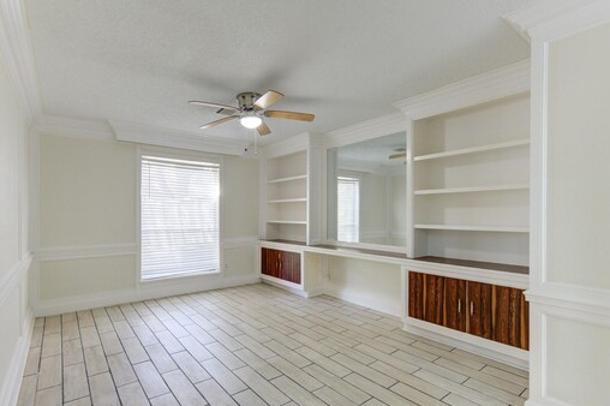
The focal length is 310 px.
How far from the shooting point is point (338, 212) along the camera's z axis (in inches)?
194

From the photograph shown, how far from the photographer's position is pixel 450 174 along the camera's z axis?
3.54m

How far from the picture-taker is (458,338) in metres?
3.01

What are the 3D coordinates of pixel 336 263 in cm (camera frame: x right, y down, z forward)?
(47, 94, 483)

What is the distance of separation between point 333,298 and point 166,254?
8.79 ft

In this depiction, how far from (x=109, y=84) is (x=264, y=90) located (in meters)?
1.47

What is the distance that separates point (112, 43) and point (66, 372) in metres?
2.62

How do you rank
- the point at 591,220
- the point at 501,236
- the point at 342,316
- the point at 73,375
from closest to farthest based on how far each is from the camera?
the point at 591,220 < the point at 73,375 < the point at 501,236 < the point at 342,316

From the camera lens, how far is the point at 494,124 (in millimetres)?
3236

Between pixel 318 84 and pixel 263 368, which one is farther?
pixel 318 84

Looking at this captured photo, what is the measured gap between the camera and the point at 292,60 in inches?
100

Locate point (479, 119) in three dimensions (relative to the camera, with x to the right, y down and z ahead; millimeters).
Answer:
(1750, -835, 3340)

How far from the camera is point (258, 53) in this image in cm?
242

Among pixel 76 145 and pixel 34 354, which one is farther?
pixel 76 145

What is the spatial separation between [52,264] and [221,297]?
88.5 inches

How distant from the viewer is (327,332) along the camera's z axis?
3.39 m

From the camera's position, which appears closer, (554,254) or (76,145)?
(554,254)

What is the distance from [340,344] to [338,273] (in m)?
1.75

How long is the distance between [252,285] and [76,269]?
8.80 ft

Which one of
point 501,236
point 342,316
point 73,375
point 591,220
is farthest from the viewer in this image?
point 342,316

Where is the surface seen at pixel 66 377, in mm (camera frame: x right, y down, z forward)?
(-1920, 1404, 2332)

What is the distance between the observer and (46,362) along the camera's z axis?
2551mm

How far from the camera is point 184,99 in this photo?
330cm
